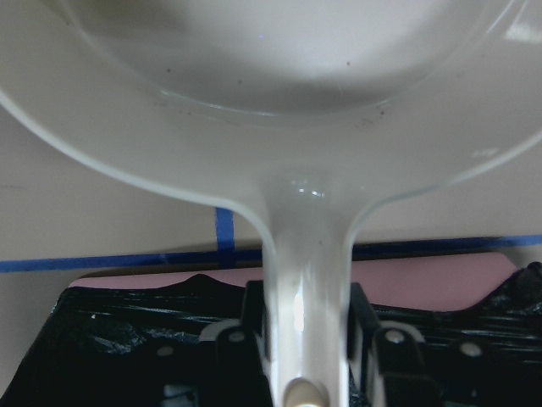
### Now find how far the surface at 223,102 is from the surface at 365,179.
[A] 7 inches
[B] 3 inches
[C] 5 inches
[B]

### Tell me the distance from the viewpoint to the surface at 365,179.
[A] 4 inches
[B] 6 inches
[B]

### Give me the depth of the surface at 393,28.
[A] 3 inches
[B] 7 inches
[B]

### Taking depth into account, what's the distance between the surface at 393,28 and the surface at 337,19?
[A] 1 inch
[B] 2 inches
[A]

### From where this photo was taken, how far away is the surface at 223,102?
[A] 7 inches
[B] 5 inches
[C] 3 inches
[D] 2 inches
[A]

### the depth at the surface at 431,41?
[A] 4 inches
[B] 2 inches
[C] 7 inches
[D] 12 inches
[C]

